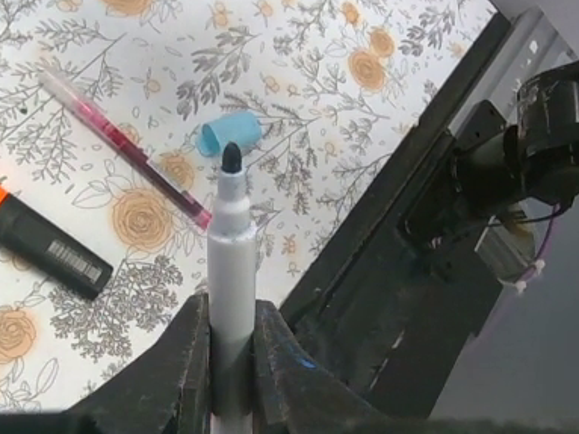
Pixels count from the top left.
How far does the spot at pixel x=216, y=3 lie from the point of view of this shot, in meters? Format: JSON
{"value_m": 0.457}
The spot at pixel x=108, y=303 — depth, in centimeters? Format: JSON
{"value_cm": 34.0}
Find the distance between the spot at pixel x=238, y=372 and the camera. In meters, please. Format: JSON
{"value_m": 0.121}
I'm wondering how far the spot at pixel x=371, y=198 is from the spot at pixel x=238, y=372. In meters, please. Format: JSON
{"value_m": 0.378}
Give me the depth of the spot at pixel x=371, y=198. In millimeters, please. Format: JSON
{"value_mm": 488}
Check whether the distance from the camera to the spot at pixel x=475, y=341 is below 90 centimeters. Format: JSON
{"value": true}
